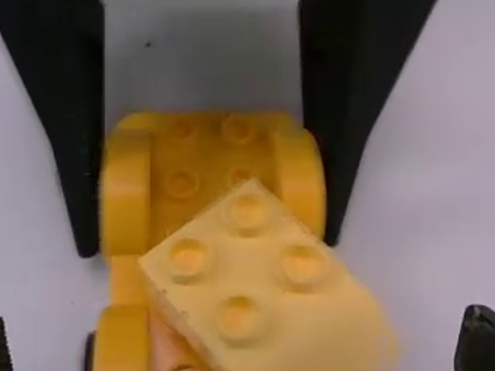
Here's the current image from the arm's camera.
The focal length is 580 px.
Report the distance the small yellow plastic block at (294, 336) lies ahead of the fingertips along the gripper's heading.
~0.5 inches
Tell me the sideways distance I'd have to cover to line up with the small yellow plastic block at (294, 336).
0.5 inches to the right
